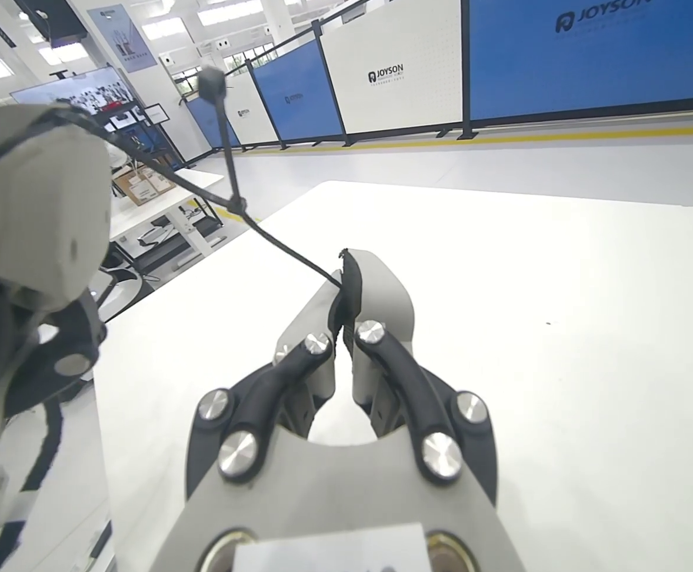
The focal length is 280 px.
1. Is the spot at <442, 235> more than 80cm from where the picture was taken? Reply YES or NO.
NO.
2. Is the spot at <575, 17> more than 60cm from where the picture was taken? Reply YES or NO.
YES.
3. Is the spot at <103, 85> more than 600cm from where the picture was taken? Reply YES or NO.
NO.
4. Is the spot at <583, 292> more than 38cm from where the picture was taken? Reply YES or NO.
NO.
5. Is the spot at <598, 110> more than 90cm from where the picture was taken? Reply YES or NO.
YES.
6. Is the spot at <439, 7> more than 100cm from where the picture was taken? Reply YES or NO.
YES.
